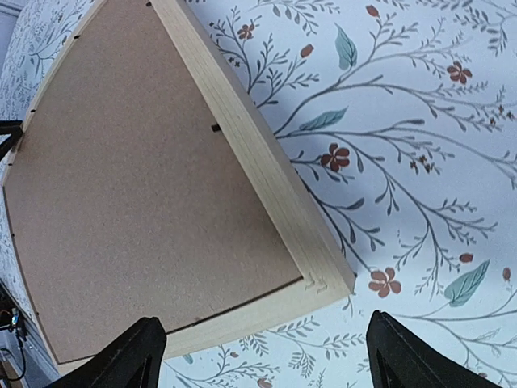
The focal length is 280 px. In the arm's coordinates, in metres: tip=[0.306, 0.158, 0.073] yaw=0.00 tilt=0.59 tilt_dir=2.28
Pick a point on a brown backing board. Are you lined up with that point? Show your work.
Brown backing board: pixel (139, 217)
Going straight down, the gripper lands at: (300, 290)
Offset right in the image: about -0.120 m
Offset up in the image: about 0.036 m
Image right, in the arm's axes = (cos(yaw), sin(yaw)) = (cos(0.00), sin(0.00)) = (1.000, 0.000)
Image up, in the arm's axes = (-sin(yaw), cos(yaw)) = (0.000, 1.000)
Move = offset right * image right + offset up * image up = -0.120 * (1.000, 0.000) + 0.036 * (0.000, 1.000) = (-0.120, 0.036) m
Target = tip + move = (0.306, 0.158) + (-0.120, 0.036) = (0.186, 0.194) m
Length of the move = sqrt((-0.120)^2 + 0.036^2) = 0.125 m
Lined up (within 0.02 m)? 0.125 >= 0.02, so no
